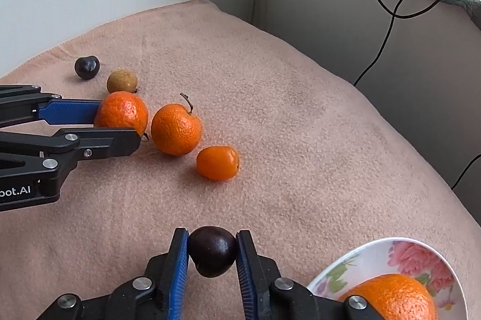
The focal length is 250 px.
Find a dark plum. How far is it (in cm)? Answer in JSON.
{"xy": [212, 256], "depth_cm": 10.9}
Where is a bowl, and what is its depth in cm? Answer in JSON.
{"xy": [404, 254], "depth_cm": 11.4}
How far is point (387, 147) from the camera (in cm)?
19.1
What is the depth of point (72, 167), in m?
0.113
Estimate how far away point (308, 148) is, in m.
0.185
